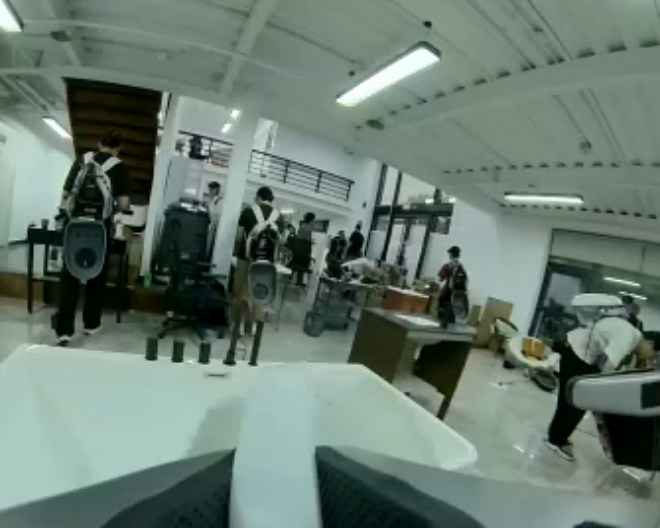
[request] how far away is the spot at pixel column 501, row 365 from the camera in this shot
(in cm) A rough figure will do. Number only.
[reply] 461
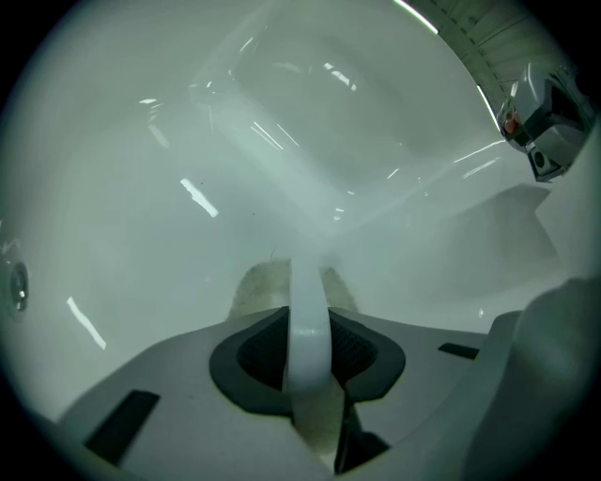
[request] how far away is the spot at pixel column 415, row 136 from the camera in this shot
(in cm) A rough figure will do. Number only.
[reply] 20
